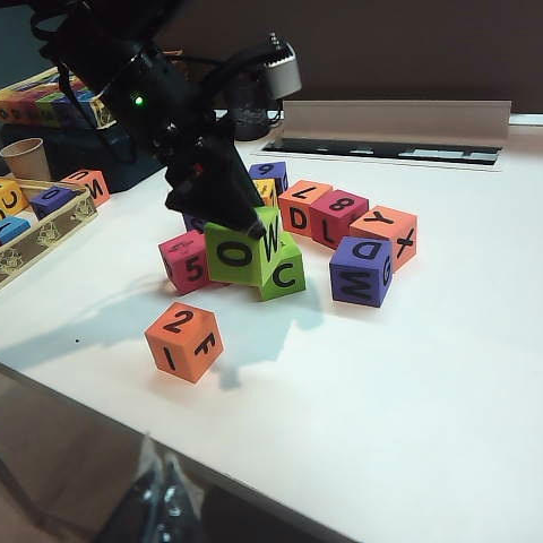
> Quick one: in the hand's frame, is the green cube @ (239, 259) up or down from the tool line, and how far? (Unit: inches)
In the gripper's frame, the vertical correction needed to align with the green cube @ (239, 259) is 5.2 in down.
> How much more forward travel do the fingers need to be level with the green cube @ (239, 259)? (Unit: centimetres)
Approximately 30.3 cm.
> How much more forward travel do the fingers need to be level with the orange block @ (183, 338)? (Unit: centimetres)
Approximately 31.1 cm.
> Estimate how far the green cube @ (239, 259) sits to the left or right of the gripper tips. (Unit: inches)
My estimate is 1.1 in to the right.
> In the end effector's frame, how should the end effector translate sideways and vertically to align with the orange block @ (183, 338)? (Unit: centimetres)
It's 2.1 cm to the left and 22.2 cm down in the gripper's frame.
